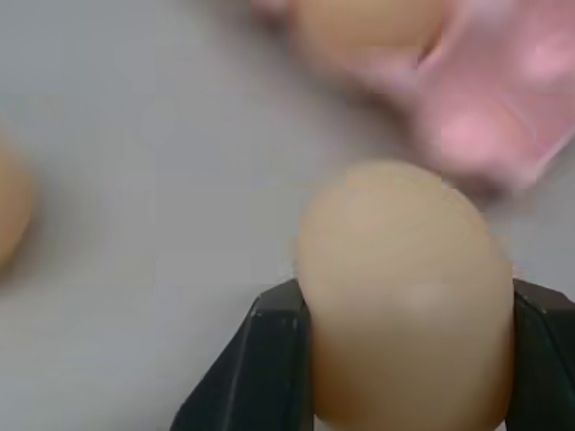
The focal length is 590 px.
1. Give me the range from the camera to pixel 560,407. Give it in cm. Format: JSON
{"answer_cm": 6.5}
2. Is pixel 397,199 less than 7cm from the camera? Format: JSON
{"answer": false}
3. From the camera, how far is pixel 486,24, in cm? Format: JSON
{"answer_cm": 17.0}
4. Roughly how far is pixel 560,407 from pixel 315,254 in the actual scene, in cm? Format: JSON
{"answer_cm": 4.0}
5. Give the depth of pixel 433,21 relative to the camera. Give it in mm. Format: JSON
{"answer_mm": 158}
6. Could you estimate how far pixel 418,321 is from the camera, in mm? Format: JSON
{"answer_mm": 78}
